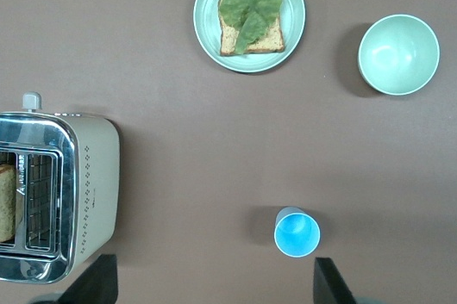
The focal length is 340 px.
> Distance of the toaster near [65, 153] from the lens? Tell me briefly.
About 46.6 centimetres from the camera.
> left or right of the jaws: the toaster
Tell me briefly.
From what I can see, left.
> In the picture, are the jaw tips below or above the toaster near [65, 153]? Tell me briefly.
The jaw tips appear below the toaster near [65, 153] in the picture.
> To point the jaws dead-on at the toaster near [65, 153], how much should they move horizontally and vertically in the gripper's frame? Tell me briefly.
The gripper should go 23.1 centimetres left and 2.9 centimetres up.
